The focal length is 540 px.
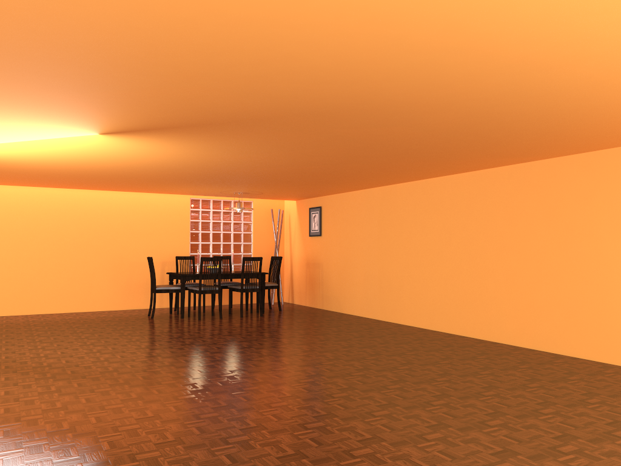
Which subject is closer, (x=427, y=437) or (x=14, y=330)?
(x=427, y=437)

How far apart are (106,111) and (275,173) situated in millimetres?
2677

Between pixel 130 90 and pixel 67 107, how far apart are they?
1.91 ft

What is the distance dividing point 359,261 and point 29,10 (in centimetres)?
584

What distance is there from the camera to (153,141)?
13.4ft

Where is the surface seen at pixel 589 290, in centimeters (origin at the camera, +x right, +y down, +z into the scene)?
(230, 47, 443)

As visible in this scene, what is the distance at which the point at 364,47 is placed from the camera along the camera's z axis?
7.12ft

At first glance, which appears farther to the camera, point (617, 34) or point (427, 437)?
point (427, 437)

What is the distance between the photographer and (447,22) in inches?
76.0

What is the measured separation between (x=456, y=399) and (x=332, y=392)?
0.75m

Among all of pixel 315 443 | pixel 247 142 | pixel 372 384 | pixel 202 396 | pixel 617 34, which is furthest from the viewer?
pixel 247 142

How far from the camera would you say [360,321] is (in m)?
6.78

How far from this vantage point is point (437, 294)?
19.6 ft

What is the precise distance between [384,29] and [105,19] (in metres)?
1.01

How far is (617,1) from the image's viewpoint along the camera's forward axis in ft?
5.78

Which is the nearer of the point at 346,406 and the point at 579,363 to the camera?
the point at 346,406

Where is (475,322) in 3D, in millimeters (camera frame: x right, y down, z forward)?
(1684, 915, 5500)

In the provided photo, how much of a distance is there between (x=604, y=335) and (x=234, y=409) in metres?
3.07

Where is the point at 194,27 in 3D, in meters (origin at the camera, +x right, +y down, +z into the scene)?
(-0.43, -0.76, 1.98)

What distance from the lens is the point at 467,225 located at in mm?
5612

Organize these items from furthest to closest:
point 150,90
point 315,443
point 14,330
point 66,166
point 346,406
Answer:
point 14,330
point 66,166
point 346,406
point 150,90
point 315,443

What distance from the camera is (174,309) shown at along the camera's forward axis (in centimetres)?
783

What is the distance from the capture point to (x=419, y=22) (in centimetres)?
193
